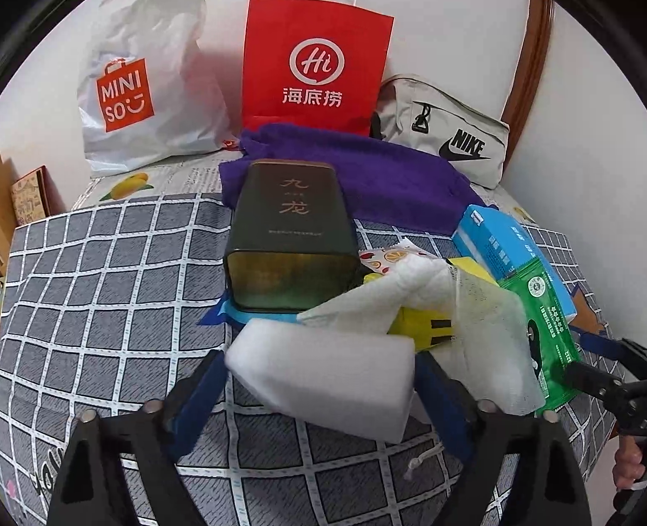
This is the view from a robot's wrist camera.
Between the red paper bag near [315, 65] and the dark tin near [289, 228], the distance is 0.337 metres.
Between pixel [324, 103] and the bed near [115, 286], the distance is 0.391 metres.
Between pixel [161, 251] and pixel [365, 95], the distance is 0.388 metres.
